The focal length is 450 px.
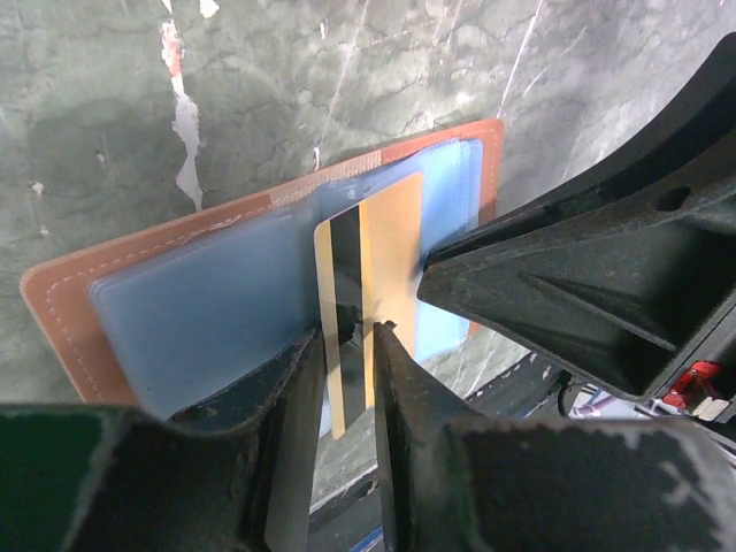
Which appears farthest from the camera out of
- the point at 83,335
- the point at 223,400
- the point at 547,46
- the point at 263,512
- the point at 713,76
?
the point at 547,46

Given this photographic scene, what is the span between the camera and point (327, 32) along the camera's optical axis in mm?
117

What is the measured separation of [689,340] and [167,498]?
0.459 ft

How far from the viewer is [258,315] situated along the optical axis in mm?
136

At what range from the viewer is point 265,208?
0.127m

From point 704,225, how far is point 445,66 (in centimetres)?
9.0

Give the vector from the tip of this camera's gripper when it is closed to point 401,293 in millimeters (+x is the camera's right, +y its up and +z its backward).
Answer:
(12, 13, -20)

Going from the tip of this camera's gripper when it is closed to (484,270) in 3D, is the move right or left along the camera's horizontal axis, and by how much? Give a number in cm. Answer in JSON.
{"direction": "right", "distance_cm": 3.7}

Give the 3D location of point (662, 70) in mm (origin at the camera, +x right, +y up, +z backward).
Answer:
(174, 122, -261)

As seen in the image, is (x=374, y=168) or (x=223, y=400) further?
(x=374, y=168)

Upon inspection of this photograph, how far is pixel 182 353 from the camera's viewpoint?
0.124 metres

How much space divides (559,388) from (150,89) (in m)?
0.364

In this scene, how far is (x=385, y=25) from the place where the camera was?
128mm

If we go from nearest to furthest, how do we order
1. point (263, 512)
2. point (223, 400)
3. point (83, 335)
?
point (263, 512) → point (223, 400) → point (83, 335)

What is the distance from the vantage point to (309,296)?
0.484 ft

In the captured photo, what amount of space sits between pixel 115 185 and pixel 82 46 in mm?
28

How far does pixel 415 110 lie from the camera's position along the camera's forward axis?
0.487ft

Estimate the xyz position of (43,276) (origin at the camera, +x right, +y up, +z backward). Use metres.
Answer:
(-0.071, 0.001, -0.097)

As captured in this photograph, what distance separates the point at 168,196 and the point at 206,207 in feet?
0.033

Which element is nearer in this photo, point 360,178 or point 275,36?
point 275,36

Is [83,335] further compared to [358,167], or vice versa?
[358,167]

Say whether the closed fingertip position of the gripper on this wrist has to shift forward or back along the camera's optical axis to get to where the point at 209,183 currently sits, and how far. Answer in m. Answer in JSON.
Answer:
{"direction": "back", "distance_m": 0.036}

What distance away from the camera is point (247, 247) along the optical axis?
12.6cm

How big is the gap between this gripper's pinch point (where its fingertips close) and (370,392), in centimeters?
3.6

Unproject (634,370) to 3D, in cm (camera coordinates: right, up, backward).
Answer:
(8.7, -3.0, -14.5)

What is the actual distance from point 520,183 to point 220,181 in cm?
14.5

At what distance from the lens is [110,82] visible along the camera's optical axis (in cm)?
9.1
